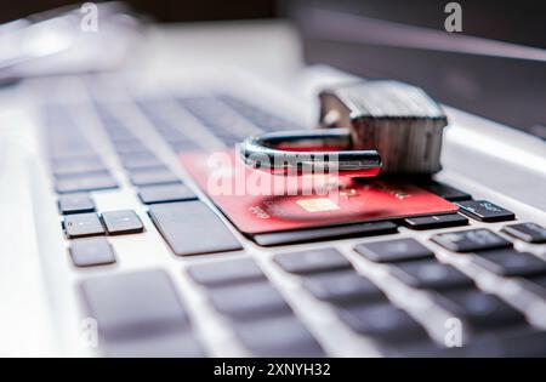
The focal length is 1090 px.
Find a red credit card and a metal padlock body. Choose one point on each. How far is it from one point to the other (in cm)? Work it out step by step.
Red credit card: pixel (302, 197), depth ≈ 28.4 cm
Metal padlock body: pixel (388, 123), depth ≈ 29.4 cm
Gap in the image plane ≈ 3.1 cm
Depth gap = 29.4 − 28.4 = 1.0 cm
Total distance = √(gap in the image plane² + depth gap²) = √(3.1² + 1.0²) = 3.3 cm
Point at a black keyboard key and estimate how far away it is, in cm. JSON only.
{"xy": [325, 233], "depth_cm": 25.8}
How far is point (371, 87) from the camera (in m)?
0.313
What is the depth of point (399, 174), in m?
0.301
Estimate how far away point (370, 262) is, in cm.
24.4
